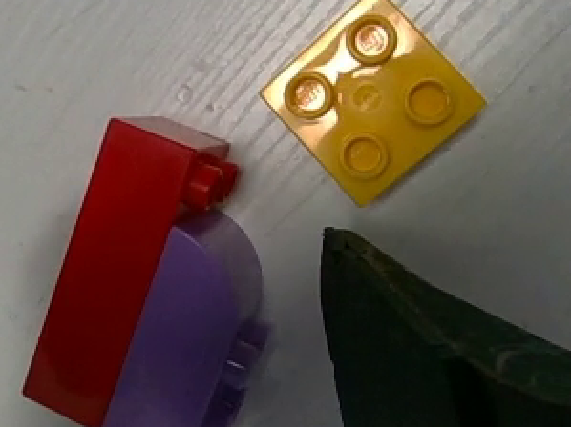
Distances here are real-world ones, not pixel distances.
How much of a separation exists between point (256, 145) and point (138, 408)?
6.4cm

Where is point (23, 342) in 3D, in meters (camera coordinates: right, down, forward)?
(-0.068, 0.034, 0.190)

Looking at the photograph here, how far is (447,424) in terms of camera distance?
0.088 metres

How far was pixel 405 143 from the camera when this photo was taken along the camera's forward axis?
0.151m

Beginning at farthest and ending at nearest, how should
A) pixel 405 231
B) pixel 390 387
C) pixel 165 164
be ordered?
pixel 405 231, pixel 165 164, pixel 390 387

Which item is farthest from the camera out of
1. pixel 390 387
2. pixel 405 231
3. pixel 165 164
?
pixel 405 231

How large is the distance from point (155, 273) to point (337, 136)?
1.78 inches

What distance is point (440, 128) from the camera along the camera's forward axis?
150 mm

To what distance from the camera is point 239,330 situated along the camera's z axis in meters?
0.158

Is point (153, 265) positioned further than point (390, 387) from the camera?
Yes

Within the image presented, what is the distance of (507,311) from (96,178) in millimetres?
92

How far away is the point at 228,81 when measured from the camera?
17.3 centimetres

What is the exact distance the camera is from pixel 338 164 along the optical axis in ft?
0.502

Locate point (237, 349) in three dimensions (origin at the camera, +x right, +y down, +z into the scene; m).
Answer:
(-0.010, 0.029, 0.161)

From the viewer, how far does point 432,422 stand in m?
0.093

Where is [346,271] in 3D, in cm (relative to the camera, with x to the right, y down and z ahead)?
(1.0, 1.0, 13.0)

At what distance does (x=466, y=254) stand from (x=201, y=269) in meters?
0.060

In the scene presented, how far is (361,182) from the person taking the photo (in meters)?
0.153

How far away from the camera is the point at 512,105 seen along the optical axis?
0.543 feet

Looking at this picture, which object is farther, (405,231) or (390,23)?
(405,231)

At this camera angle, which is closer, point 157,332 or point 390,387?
point 390,387

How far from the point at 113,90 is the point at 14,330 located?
0.225ft

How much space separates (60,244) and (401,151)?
0.088 m
